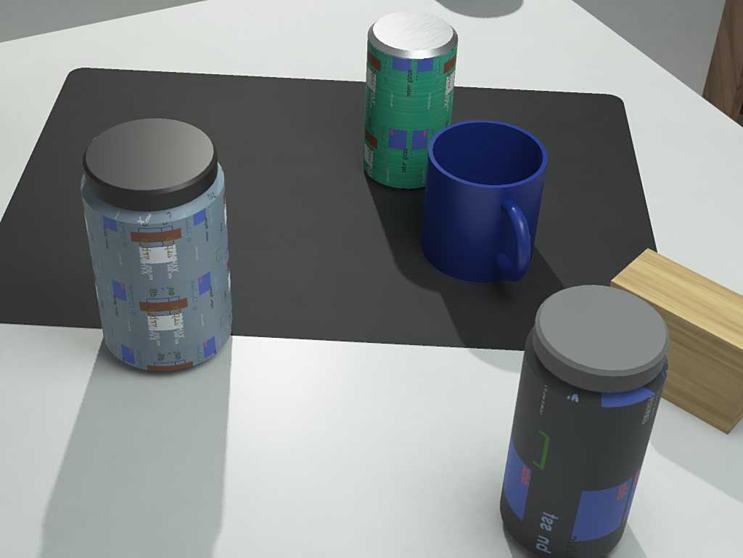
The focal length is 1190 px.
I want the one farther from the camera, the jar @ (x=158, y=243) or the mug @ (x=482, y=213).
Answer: My answer is the mug.
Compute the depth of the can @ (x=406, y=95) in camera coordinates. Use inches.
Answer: It's roughly 33.8in from the lens.
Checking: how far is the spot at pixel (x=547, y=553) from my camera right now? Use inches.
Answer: Looks like 25.5in.
